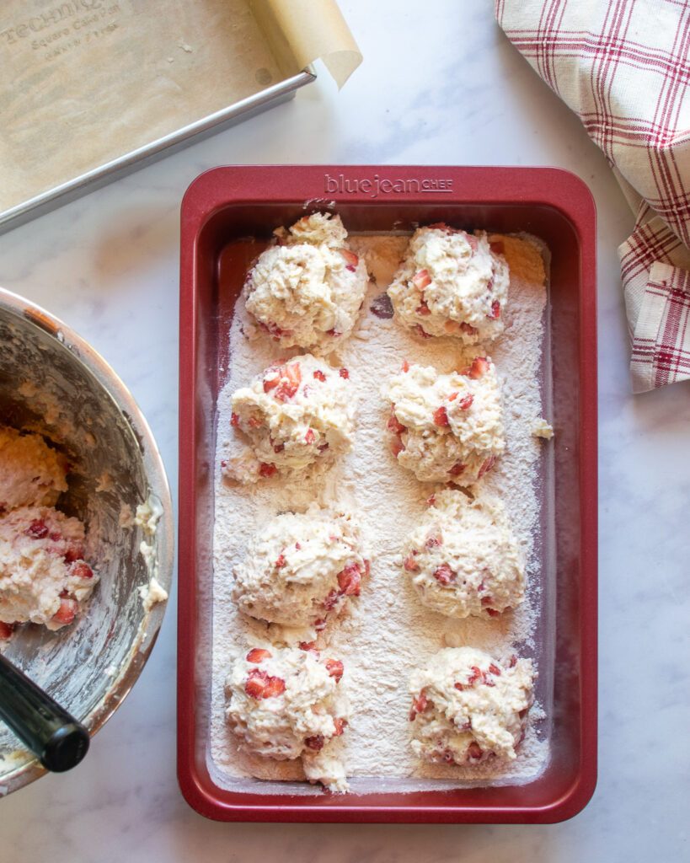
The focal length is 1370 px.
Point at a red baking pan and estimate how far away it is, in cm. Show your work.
Pixel: (571, 475)
Opposite edges: (379, 170), (415, 822)
Apparent size = sqrt((415 - 379)^2 + (822 - 170)^2) = 653 px
Real size ≈ 36.4 cm
Depth = focal length * real size / apparent size = 1370 * 36.4 / 653 = 76.4 cm
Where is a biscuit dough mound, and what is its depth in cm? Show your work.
Pixel: (291, 710)
Opposite edges: (246, 654), (346, 789)
Apparent size = sqrt((346 - 246)^2 + (789 - 654)^2) = 168 px
Real size ≈ 9.4 cm
Depth = focal length * real size / apparent size = 1370 * 9.4 / 168 = 76.7 cm
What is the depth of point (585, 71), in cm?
79.0
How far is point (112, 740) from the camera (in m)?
0.80
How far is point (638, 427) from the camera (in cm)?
82.3
